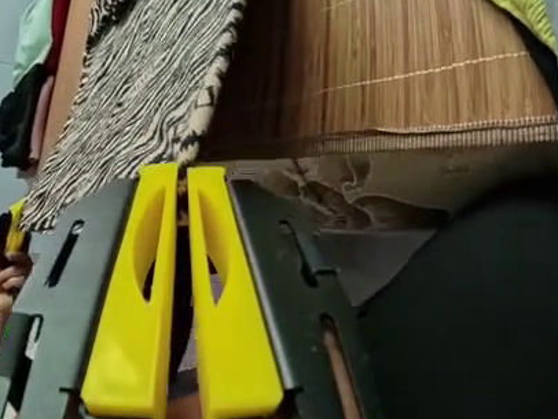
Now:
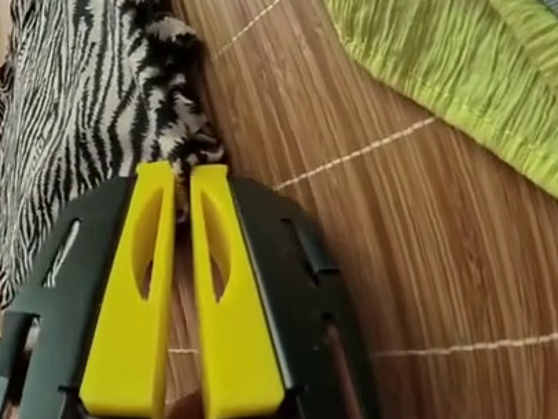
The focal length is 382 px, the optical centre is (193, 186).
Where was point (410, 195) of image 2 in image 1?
[423, 0]
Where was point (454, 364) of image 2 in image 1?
[430, 80]
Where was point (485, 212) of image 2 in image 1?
[455, 6]
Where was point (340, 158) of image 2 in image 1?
out of view
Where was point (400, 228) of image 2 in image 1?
[415, 14]
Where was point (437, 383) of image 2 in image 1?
[420, 92]
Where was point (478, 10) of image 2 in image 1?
out of view
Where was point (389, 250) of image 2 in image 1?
[407, 25]
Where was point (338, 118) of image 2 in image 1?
out of view
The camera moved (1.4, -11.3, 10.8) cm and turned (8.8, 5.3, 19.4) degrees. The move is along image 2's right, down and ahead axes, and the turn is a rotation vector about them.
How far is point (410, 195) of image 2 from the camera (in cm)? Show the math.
Same point in image 1: (423, 0)
Lens distortion: too large to triangulate
Depth by eye ≈ 9.7 cm
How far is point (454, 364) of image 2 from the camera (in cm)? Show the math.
Same point in image 1: (430, 80)
Lens distortion: too large to triangulate
Depth by eye ≈ 8.5 cm
